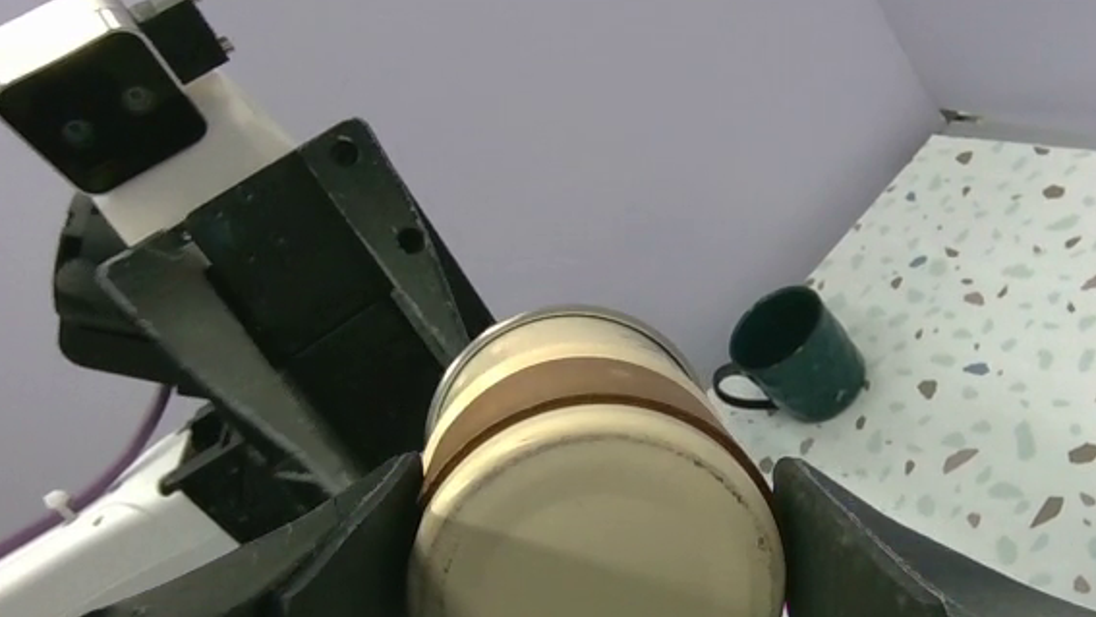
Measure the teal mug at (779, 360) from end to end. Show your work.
Physical size ≈ 11.2 cm
Edges: (745, 316), (825, 420)
Size in the image = √((825 − 745)² + (420 − 316)²) = 131 px
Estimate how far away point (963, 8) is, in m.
0.66
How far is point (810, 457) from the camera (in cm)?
63.2
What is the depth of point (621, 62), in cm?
66.3
